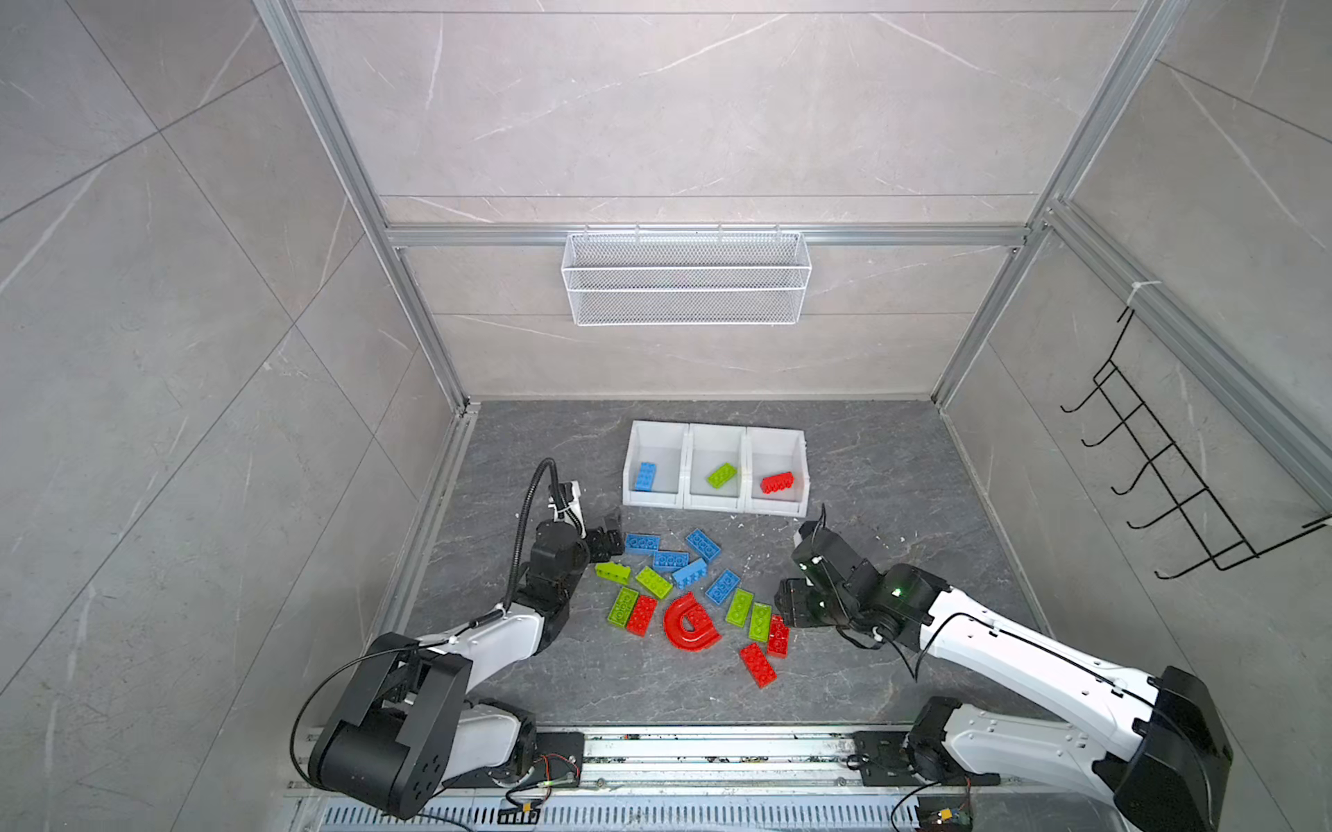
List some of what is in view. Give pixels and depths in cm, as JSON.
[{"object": "blue lego brick near bin", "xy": [645, 476], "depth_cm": 106.9}, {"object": "red lego brick", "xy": [763, 674], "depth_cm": 81.2}, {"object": "green lego brick", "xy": [720, 477], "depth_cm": 107.8}, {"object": "green lego brick centre underside", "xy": [739, 609], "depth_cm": 90.0}, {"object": "green lego brick", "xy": [621, 607], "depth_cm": 89.0}, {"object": "blue lego brick", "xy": [635, 543], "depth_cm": 96.3}]
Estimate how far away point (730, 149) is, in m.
0.836
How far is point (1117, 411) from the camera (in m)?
0.766
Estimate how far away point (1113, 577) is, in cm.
80.0
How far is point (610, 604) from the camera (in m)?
0.894
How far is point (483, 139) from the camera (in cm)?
82.1
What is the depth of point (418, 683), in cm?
47.5
